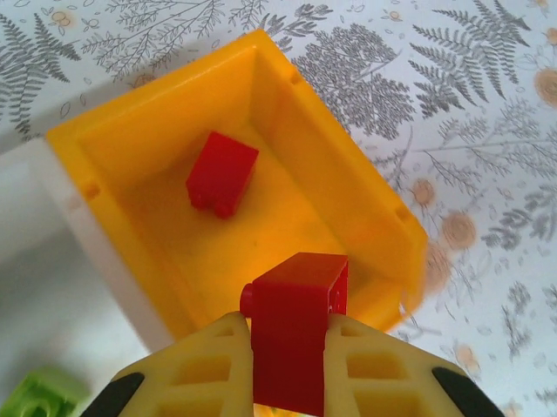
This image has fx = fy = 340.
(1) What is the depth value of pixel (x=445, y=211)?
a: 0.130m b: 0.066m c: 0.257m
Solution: c
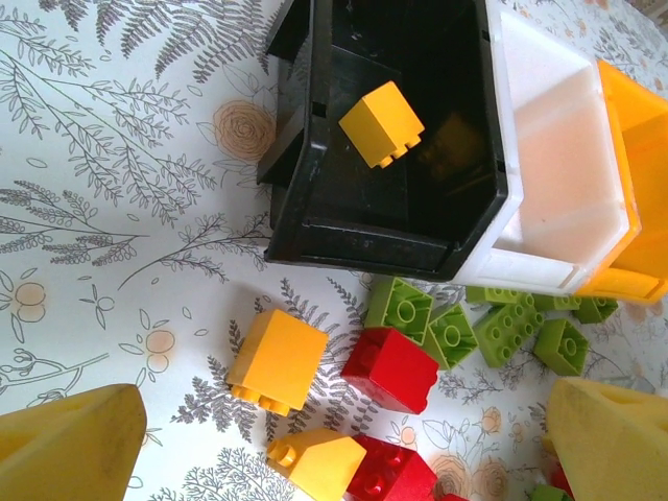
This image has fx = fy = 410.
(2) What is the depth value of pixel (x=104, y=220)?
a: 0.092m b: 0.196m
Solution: b
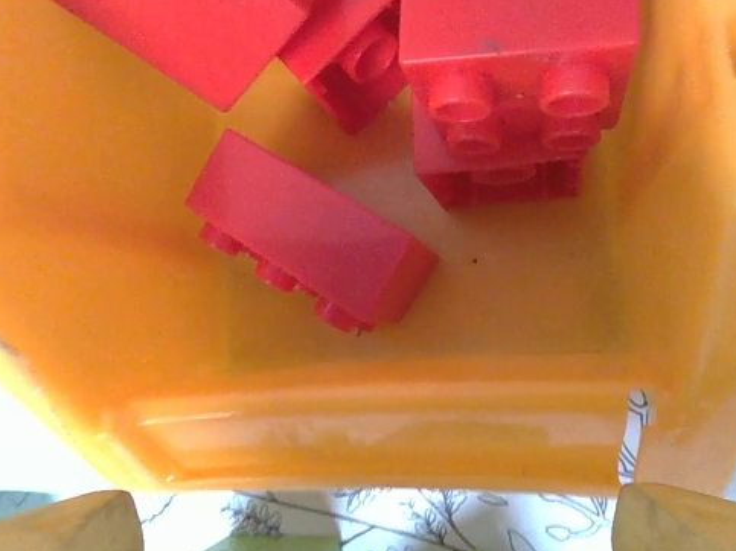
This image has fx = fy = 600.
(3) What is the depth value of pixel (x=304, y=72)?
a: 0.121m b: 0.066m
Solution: a
